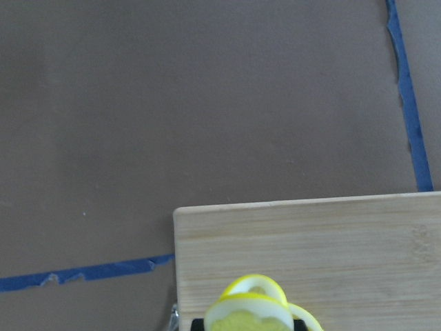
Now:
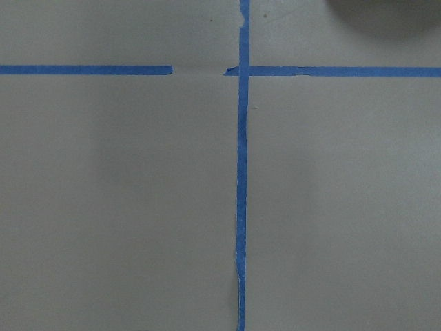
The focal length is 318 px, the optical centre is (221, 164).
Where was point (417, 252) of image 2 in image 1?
out of view
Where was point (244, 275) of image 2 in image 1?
out of view
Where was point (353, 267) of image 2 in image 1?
out of view
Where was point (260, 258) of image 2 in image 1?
out of view
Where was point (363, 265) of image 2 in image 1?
out of view
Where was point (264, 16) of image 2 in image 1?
out of view
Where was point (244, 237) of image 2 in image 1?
out of view
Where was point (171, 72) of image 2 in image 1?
out of view
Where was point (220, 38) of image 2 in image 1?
out of view
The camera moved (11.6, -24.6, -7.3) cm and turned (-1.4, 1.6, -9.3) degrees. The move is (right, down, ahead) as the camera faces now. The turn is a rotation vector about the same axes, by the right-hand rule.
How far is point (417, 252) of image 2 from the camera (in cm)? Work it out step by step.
Same point in image 1: out of view, so can't triangulate
Depth by eye ~ 30.7 cm
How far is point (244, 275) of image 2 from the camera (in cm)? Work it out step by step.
Same point in image 1: out of view, so can't triangulate
Depth by eye ~ 30.9 cm
